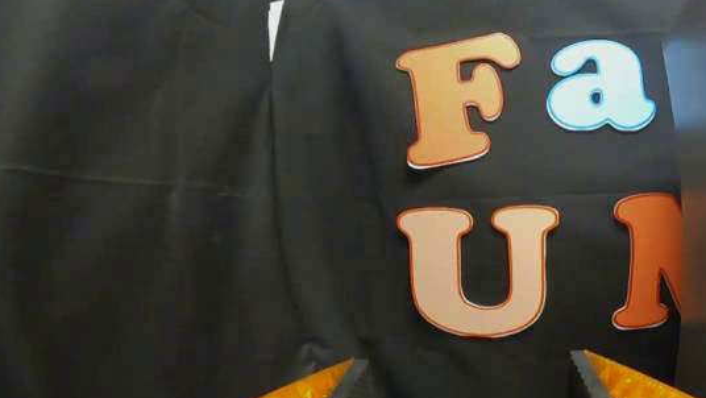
(1) Which one's nearer, point (261, 347) or point (381, 370)? Tell me briefly.
Solution: Going with point (261, 347).
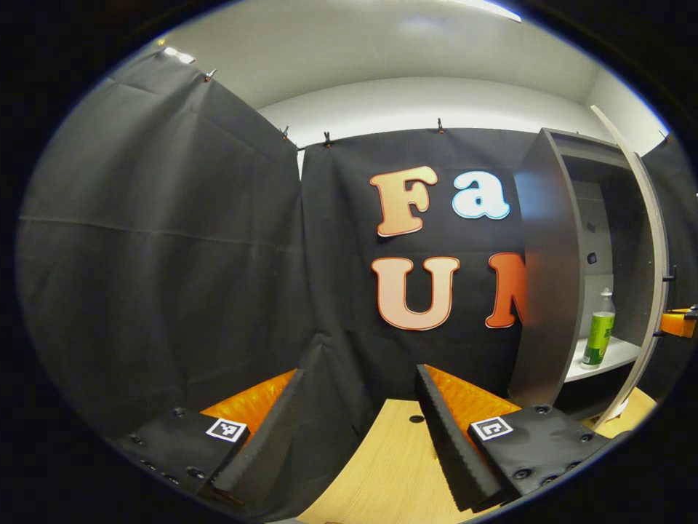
(2) Which one's nearer, point (212, 367) or point (255, 291)? Tell me briefly.
Solution: Going with point (212, 367).
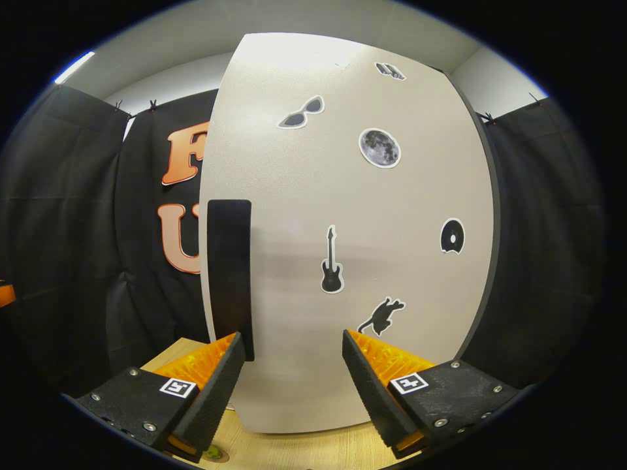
(3) Which one's nearer, point (157, 102) or point (135, 335)? Tell me briefly.
Solution: Going with point (135, 335).
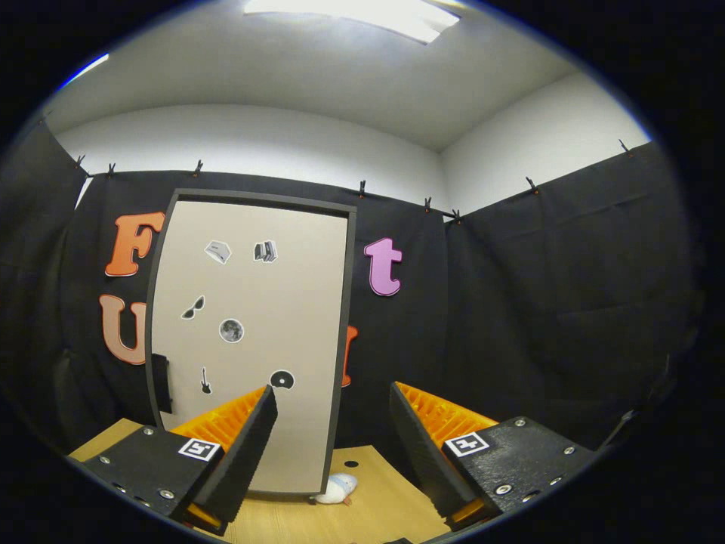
(4) Which one's nearer, point (388, 374) or point (456, 200)? Tell me briefly.
Solution: Going with point (388, 374).
